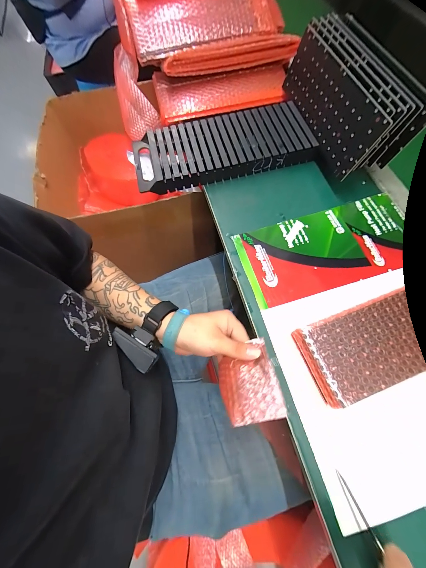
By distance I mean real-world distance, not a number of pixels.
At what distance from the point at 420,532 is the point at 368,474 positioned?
0.06 meters

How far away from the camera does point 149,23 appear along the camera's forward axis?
45.2 centimetres

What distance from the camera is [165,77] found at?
48.2cm

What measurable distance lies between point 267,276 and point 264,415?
7.52 inches

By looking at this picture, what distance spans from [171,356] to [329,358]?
274 millimetres

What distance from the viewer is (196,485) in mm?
329

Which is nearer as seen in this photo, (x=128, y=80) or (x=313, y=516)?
(x=313, y=516)

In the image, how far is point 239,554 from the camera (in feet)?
2.23

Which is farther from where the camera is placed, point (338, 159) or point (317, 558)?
point (317, 558)

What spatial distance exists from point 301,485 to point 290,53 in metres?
0.86

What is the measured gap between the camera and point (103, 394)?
221 millimetres

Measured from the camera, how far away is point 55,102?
3.227 feet

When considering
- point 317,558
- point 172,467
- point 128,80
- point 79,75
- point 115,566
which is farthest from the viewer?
point 79,75

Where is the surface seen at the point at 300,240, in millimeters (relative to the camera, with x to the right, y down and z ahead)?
(145, -72, 366)

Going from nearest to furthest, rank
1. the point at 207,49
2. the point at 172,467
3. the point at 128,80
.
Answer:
the point at 172,467
the point at 207,49
the point at 128,80

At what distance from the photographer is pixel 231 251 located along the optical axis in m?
0.37

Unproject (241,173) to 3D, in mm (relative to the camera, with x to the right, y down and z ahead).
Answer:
(54, -211, 420)

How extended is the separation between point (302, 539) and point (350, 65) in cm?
115.4

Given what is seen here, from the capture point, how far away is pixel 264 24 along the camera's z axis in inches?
17.99

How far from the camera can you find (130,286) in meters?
0.34

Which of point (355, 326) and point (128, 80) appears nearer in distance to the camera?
point (355, 326)

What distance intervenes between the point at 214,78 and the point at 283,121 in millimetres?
195

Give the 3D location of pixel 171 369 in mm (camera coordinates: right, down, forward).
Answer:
(-78, 160, 411)
